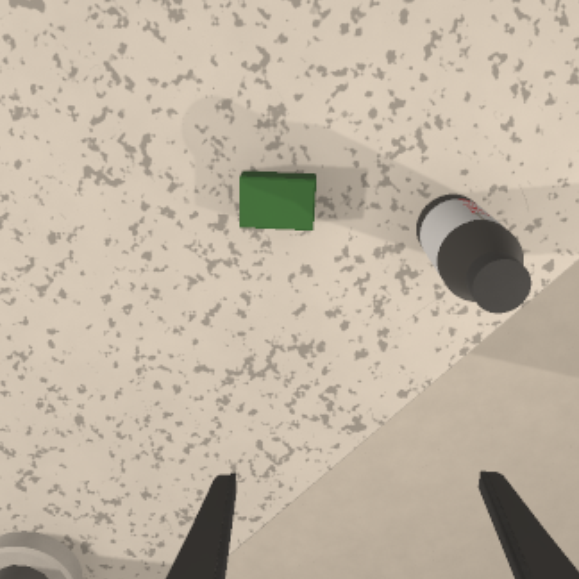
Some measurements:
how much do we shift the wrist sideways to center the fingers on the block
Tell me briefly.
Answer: About 2.3 centimetres left.
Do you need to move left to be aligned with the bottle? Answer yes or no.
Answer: no
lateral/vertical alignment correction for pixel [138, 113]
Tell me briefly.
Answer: The move is 11.4 centimetres left and 2.7 centimetres up.
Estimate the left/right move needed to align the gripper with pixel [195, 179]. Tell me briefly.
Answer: That's 7.9 centimetres left.
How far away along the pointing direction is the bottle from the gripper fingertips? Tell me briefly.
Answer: Around 20.9 centimetres to go.
